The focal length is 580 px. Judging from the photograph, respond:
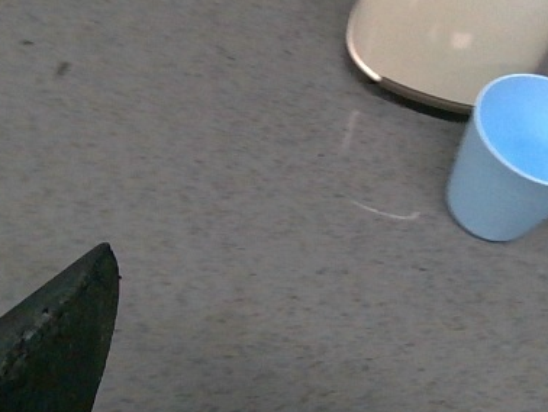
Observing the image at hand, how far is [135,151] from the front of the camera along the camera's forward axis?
373 millimetres

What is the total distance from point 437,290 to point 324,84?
0.552 feet

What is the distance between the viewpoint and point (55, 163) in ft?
1.20

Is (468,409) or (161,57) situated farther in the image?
(161,57)

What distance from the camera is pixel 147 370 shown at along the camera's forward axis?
0.30 meters

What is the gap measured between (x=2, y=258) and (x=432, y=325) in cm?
24.2

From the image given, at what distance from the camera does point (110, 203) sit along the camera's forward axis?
0.35 m

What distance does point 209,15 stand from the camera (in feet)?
1.46

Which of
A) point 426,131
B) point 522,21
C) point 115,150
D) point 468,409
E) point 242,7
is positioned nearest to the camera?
point 468,409

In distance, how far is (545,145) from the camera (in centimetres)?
34.4

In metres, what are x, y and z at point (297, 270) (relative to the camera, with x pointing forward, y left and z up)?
(0.339, -0.014, -0.037)

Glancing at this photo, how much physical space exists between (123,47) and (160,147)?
0.10 meters

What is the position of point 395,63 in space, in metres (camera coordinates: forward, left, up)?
(0.378, -0.081, 0.095)

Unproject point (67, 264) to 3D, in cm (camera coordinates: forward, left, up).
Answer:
(32.9, 11.4, -3.2)

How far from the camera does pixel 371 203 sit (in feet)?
1.20

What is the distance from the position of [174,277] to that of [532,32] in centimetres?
25.5

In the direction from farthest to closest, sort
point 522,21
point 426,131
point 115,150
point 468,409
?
1. point 426,131
2. point 115,150
3. point 522,21
4. point 468,409

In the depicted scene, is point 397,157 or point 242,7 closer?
point 397,157

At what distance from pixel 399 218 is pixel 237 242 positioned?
10.3cm

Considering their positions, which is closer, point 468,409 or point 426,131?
point 468,409

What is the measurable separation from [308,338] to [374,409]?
0.05 metres

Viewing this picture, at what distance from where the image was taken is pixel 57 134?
1.233 feet

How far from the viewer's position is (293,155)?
380 mm
